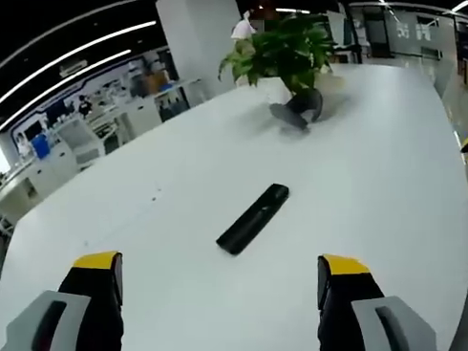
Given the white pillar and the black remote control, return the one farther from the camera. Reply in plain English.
the white pillar

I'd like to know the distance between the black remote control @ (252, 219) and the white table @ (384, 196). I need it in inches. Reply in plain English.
Around 8.8 inches.

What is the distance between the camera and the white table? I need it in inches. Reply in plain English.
It's about 9.5 inches away.

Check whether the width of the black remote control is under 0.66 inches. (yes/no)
No.

